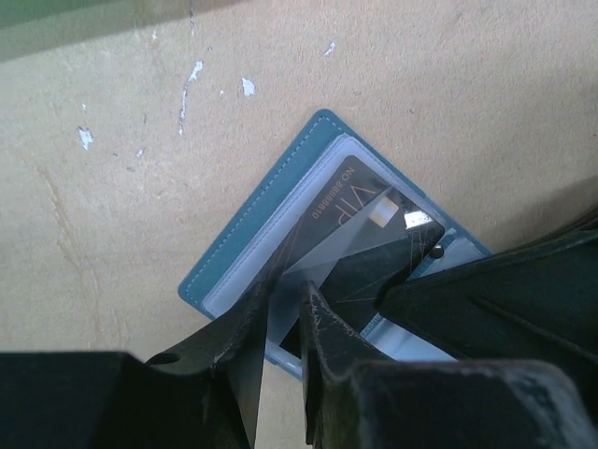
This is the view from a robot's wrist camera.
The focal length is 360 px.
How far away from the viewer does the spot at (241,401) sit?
Around 78 mm
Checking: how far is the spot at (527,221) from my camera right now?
Around 166 mm
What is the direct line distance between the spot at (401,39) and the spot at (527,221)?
Around 99 mm
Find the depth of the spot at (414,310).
Around 147 mm
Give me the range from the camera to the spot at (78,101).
Around 148 mm
